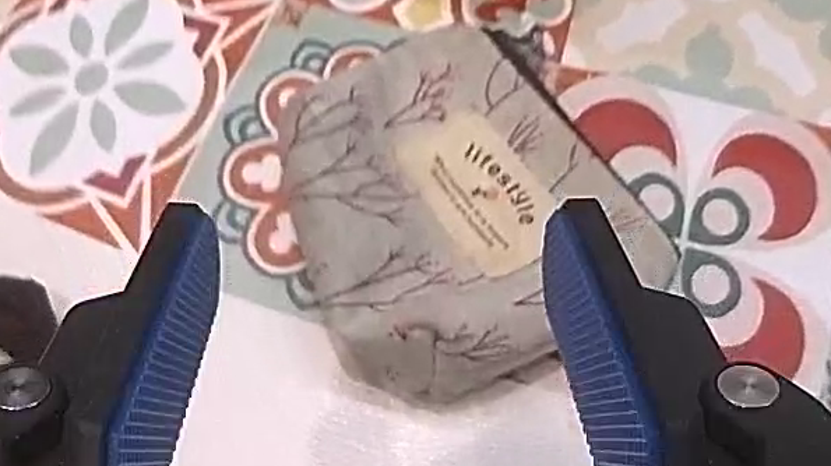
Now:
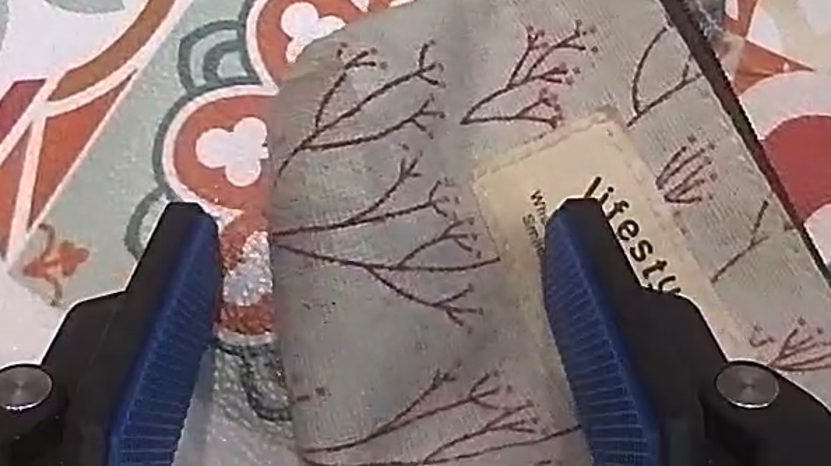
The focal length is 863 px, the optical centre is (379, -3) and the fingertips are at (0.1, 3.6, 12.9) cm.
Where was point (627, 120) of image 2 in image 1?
[485, 112]
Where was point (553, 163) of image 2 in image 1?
[444, 139]
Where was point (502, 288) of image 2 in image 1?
[423, 208]
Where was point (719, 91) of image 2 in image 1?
[541, 93]
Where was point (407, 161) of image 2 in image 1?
[350, 143]
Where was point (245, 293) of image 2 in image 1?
[282, 245]
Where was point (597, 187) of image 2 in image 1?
[472, 149]
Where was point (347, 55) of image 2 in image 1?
[310, 99]
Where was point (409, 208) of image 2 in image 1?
[355, 167]
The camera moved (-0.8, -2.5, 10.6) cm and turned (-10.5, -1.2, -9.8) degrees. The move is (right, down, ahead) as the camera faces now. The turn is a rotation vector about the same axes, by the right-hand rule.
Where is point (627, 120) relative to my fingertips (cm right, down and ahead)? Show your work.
In image 1: (485, 112)
Lens distortion: small
Corrected for the turn = (485, 112) rotated by (10.5, 1.2, 9.8) degrees = (495, -28)
Parallax in y = -28 − 120 = -148 px
Pixels from centre = -28 − (-3) = -25 px
Depth = (focal length × move down − pixels from centre × move ahead) / parallax = (863 × (-2.5) − (-25) × 10.6) / (-148) = (-2157.5 − (-265)) / (-148) = -1892.5 / (-148) = 12.8 cm
Right of the camera = (x − centre x) × depth / focal length = (627 − 379) × 12.8 / 863 = 3.7 cm
Down from the camera = (y − centre y) × depth / focal length = (120 − (-3)) × 12.8 / 863 = 1.8 cm
From the fingertips = (right, down, depth) − fingertips = (3.7, 1.8, 12.8) − (0.1, 3.6, 12.9) = (3.6, -1.8, -0.1) cm
Between the fingers? maybe
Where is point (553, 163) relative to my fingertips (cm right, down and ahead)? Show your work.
In image 1: (444, 139)
Lens distortion: small
Corrected for the turn = (444, 139) rotated by (10.5, 1.2, 9.8) degrees = (450, -9)
Parallax in y = -9 − 163 = -172 px
Pixels from centre = -9 − (-3) = -6 px
Depth = (focal length × move down − pixels from centre × move ahead) / parallax = (863 × (-2.5) − (-6) × 10.6) / (-172) = (-2157.5 − (-63.6)) / (-172) = -2093.9 / (-172) = 12.2 cm
Right of the camera = (x − centre x) × depth / focal length = (553 − 379) × 12.2 / 863 = 2.5 cm
Down from the camera = (y − centre y) × depth / focal length = (163 − (-3)) × 12.2 / 863 = 2.3 cm
From the fingertips = (right, down, depth) − fingertips = (2.5, 2.3, 12.2) − (0.1, 3.6, 12.9) = (2.4, -1.3, -0.7) cm
Between the fingers? maybe
